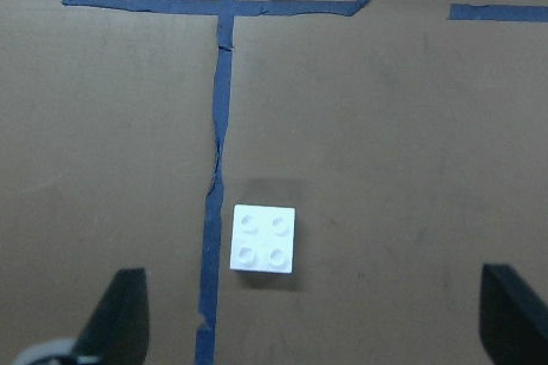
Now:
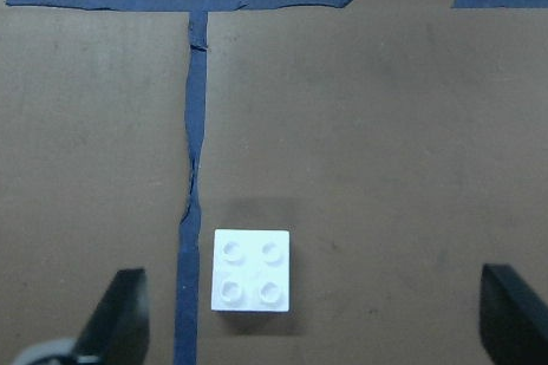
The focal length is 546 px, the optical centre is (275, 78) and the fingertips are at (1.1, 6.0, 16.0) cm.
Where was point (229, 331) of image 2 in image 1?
[244, 285]
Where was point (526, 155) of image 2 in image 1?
[500, 152]
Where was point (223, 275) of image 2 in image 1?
[240, 242]
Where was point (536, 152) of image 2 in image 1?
[510, 150]
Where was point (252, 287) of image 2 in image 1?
[263, 252]
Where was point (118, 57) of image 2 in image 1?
[157, 54]
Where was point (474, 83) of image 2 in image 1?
[461, 87]
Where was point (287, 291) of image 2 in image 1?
[291, 256]
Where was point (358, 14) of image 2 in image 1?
[364, 22]
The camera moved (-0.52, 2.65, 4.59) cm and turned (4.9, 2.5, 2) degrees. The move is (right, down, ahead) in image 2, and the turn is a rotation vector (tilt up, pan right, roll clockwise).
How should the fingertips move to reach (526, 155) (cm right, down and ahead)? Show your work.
Same point in image 1: (500, 152)
Lens distortion: small
With the camera's turn undone = (500, 152) rotated by (-4.9, -2.5, -2) degrees = (479, 191)
Shift in x = 479 − 526 = -47 px
Pixels from centre = 479 − 275 = 204 px
Depth = (focal length × move right − pixels from centre × move ahead) ÷ shift = (546 × (-0.52) − 204 × 4.59) ÷ (-47) = (-283.92 − 936.36) ÷ (-47) = -1220.28 ÷ (-47) = 26.0 cm
Right of the camera = (x − centre x) × depth ÷ focal length = (526 − 275) × 26.0 ÷ 546 = 12.0 cm
Down from the camera = (y − centre y) × depth ÷ focal length = (155 − 78) × 26.0 ÷ 546 = 3.7 cm
Offset = (right, down, depth) − fingertips = (12.0, 3.7, 26.0) − (1.1, 6.0, 16.0) = (10.9, -2.3, 10.0) cm
Would the fingertips close on that exact spot? no
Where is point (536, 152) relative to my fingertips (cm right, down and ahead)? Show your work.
Same point in image 1: (510, 150)
Lens distortion: small
With the camera's turn undone = (510, 150) rotated by (-4.9, -2.5, -2) degrees = (489, 189)
Shift in x = 489 − 536 = -47 px
Pixels from centre = 489 − 275 = 214 px
Depth = (focal length × move right − pixels from centre × move ahead) ÷ shift = (546 × (-0.52) − 214 × 4.59) ÷ (-47) = (-283.92 − 982.26) ÷ (-47) = -1266.18 ÷ (-47) = 26.9 cm
Right of the camera = (x − centre x) × depth ÷ focal length = (536 − 275) × 26.9 ÷ 546 = 12.9 cm
Down from the camera = (y − centre y) × depth ÷ focal length = (152 − 78) × 26.9 ÷ 546 = 3.6 cm
Offset = (right, down, depth) − fingertips = (12.9, 3.6, 26.9) − (1.1, 6.0, 16.0) = (11.8, -2.4, 10.9) cm
Would the fingertips close on that exact spot? no
